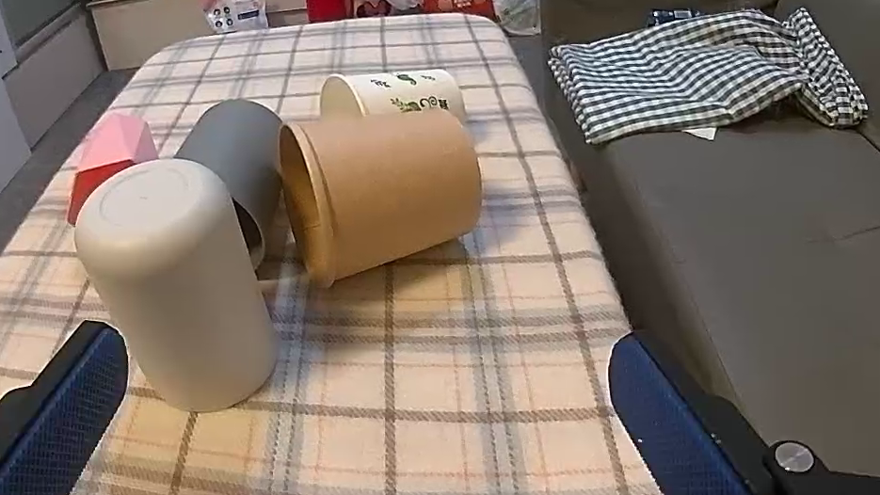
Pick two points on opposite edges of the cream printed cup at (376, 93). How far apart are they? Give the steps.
Actual size ≈ 9.5 cm
Edges: (321, 93), (462, 95)
Size in pixels = √((462 - 321)² + (95 - 93)²) = 141 px
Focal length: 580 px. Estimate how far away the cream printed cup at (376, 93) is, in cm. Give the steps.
Depth = focal length × actual size / size in pixels = 580 × 9.5 / 141 = 39.1 cm
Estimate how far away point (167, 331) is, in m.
0.215
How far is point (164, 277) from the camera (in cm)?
20.4
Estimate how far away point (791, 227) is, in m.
0.558
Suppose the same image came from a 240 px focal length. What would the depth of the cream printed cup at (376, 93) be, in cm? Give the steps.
Depth = focal length × actual size / size in pixels = 240 × 9.5 / 141 = 16.2 cm
